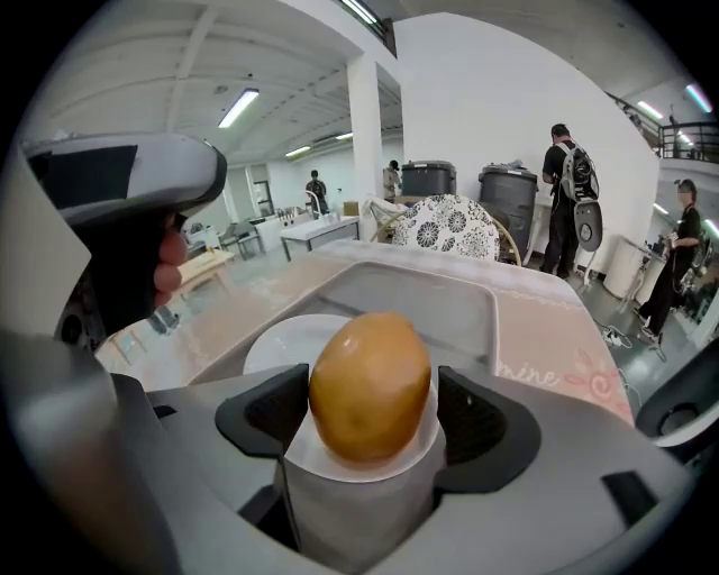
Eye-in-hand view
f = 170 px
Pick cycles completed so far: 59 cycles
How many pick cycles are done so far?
59 cycles
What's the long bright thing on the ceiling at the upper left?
A ceiling light
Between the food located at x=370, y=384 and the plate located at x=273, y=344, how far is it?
Approximately 12.9 centimeters.
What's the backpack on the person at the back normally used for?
It's used for carrying belongings on your back.
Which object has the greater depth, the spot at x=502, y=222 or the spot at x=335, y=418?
The spot at x=502, y=222, I'd say.
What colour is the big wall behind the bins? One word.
White
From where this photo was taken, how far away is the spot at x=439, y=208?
I'd estimate 57.7 centimeters.
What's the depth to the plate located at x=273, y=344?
About 15.2 centimeters from the camera.
